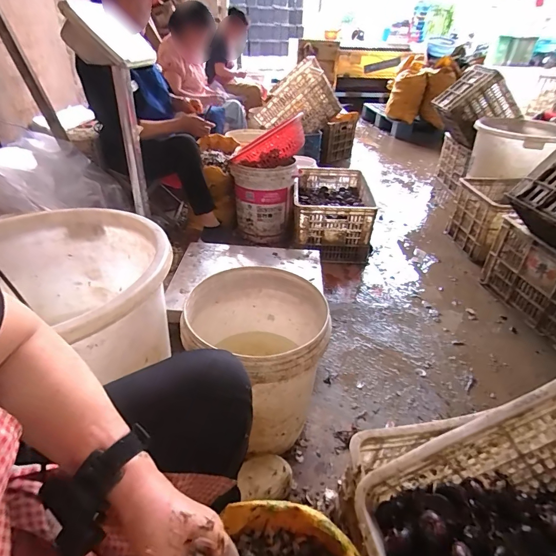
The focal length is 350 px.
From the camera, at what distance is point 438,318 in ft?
4.365

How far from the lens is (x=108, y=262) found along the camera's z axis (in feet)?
2.828

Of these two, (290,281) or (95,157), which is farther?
(95,157)

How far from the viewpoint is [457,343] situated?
1229 millimetres

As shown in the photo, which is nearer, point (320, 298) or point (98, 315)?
point (98, 315)

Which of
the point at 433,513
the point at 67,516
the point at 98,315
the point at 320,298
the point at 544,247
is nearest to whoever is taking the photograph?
the point at 67,516

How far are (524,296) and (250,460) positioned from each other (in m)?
1.181

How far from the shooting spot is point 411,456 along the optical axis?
1.533ft

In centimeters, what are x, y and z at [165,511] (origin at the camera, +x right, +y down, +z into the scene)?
(-9.7, 20.1, 30.5)

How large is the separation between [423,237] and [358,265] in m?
0.514

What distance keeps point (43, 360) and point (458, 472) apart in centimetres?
52.9

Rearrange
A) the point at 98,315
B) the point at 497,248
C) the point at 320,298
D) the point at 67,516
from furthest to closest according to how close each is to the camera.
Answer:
the point at 497,248
the point at 320,298
the point at 98,315
the point at 67,516

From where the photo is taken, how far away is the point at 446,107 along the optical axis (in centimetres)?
206.2

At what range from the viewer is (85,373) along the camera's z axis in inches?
13.96

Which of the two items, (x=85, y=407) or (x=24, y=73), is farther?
(x=24, y=73)

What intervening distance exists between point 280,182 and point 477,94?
1.261 metres

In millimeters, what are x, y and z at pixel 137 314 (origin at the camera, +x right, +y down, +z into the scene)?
(-242, 64, 613)

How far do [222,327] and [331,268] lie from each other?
2.627ft

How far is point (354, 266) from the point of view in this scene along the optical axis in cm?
159.3

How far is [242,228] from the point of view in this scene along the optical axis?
1733mm

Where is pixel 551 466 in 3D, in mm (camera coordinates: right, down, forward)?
(404, 279, 524)

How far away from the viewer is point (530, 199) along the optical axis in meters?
1.079

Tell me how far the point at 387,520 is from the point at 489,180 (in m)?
1.802
